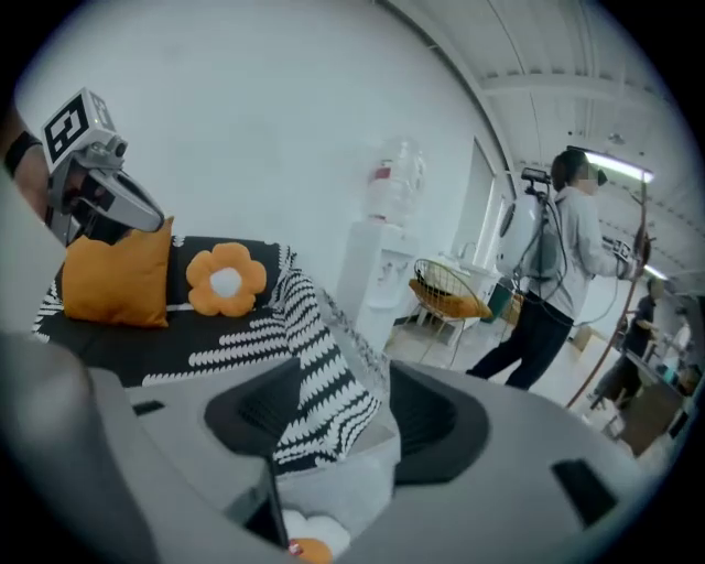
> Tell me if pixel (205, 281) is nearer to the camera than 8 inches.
No.
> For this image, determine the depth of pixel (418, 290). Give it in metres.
The camera sees pixel (418, 290) at a depth of 1.101 metres.
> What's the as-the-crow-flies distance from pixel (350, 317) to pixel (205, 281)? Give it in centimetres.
The actual distance between pixel (350, 317) and pixel (205, 281) is close to 71.0 centimetres.
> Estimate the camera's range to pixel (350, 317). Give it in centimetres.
Pixel (350, 317) sits 91.2 centimetres from the camera.
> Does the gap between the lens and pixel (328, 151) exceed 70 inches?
No.
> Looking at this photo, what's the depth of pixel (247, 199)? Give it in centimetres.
Pixel (247, 199) is at a depth of 62.9 centimetres.
